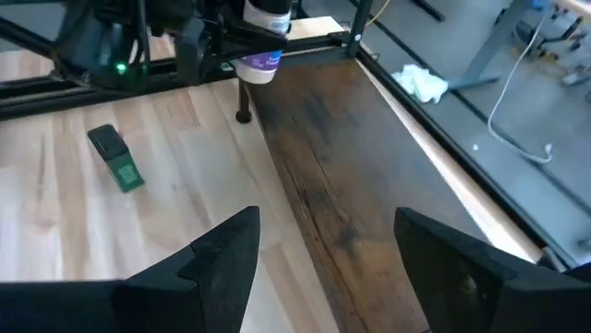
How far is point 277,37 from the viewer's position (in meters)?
0.327

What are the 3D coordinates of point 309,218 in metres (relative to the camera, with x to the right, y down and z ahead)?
(0.009, 0.054, 0.323)

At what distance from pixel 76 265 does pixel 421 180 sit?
0.438 metres

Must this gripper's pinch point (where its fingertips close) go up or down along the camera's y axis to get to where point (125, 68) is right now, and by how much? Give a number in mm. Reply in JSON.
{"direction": "up", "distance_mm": 116}

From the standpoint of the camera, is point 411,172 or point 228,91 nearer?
point 411,172

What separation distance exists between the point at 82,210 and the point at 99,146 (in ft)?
0.328

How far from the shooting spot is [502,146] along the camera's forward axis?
73.66 inches

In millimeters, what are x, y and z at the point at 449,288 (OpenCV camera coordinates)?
(37, 30, 74)

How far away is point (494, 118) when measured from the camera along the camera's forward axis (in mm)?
2034

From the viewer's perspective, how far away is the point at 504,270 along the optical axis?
0.062m

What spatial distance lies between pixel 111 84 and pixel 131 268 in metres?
0.222

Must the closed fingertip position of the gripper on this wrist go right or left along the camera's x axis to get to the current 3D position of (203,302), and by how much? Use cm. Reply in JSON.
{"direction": "left", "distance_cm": 3.0}

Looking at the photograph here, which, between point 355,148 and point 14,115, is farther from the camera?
point 14,115

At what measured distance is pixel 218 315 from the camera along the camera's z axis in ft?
0.222

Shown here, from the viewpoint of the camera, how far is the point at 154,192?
435 millimetres

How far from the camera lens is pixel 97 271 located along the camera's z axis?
14.21 inches

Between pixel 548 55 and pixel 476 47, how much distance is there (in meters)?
0.717

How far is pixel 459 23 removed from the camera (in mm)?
2822

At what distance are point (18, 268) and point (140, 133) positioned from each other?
238 millimetres

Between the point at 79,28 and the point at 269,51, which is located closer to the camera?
the point at 79,28

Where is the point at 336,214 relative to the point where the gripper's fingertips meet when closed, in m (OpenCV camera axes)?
(0.028, 0.032, 0.221)

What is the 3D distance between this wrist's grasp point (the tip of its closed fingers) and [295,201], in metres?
0.231

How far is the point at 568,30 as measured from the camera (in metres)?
2.695

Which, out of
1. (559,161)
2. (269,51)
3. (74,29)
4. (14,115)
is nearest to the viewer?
(74,29)

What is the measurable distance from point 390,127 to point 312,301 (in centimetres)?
26.0

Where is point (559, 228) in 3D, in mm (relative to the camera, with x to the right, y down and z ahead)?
(1335, 311, 1540)

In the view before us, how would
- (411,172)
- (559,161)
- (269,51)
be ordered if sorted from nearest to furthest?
(269,51) → (411,172) → (559,161)
